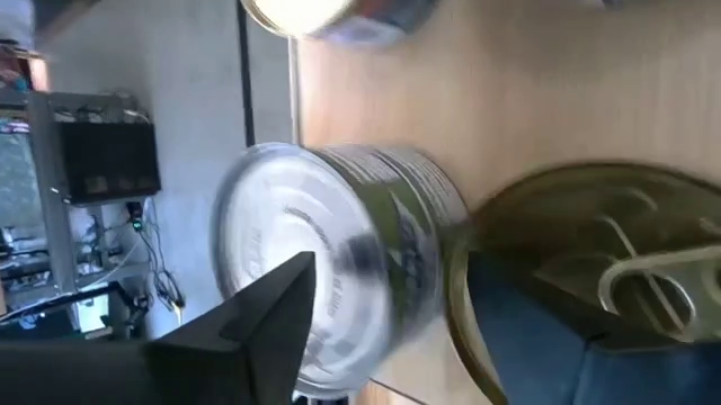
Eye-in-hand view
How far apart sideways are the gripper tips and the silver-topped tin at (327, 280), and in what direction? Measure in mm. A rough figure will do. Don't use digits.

left by twenty-one millimetres

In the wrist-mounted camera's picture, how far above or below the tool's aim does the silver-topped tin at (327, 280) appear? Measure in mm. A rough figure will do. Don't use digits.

down by five millimetres

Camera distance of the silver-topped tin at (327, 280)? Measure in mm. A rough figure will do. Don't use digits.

one hundred fourteen millimetres

